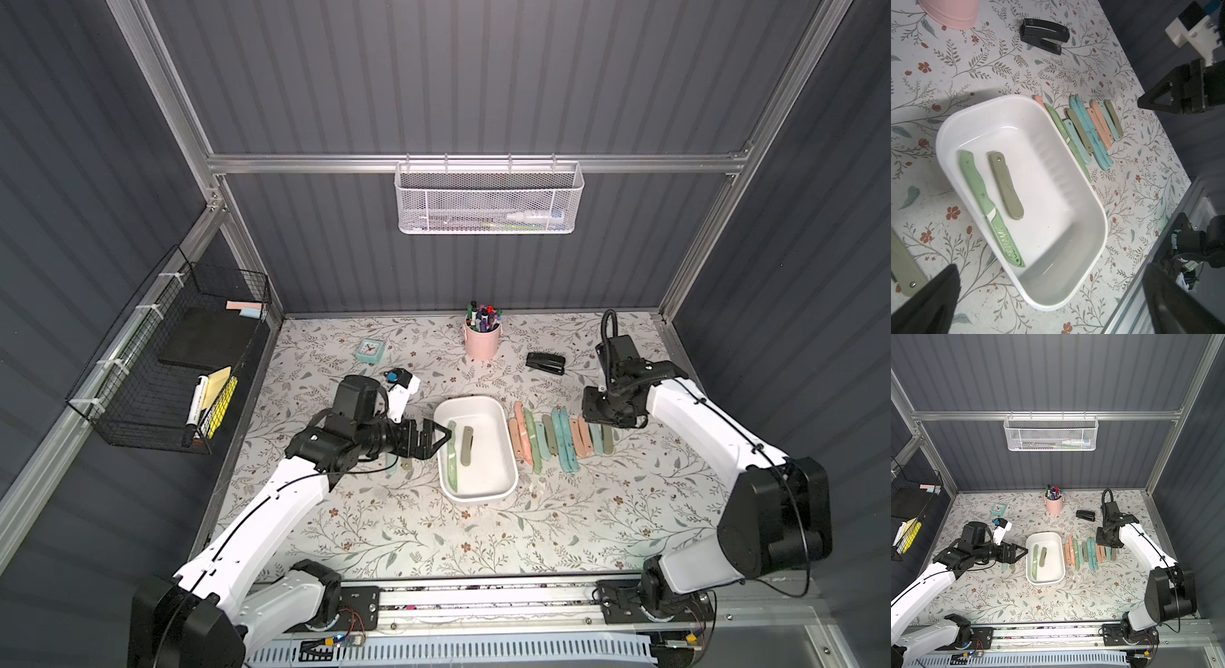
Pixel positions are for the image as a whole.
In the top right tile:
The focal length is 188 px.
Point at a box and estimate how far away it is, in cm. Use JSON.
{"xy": [1058, 202], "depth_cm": 32.8}
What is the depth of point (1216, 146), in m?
0.592
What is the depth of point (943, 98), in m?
0.276
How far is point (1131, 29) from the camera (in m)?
0.656
